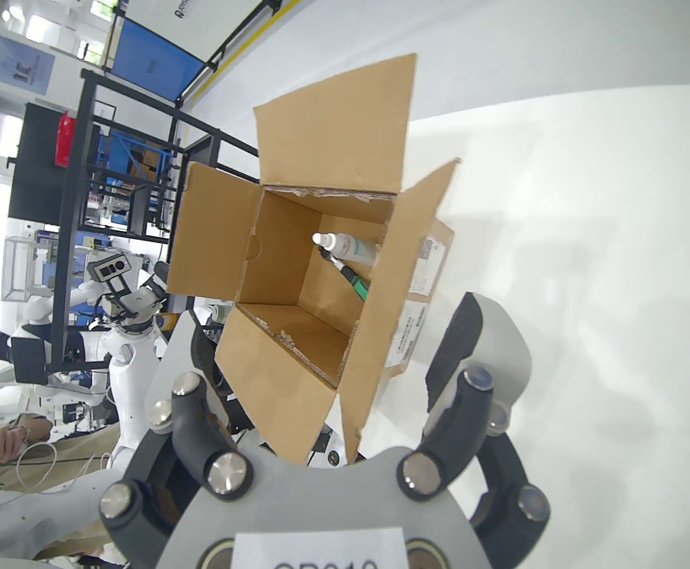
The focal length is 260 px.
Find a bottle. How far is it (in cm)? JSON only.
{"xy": [345, 247], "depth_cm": 39.6}
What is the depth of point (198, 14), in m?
2.313
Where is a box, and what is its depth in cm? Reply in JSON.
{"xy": [280, 257], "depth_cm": 55.0}
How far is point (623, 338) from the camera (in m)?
0.251
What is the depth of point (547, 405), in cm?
29.4
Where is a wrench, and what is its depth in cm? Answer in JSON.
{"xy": [353, 280], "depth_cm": 47.0}
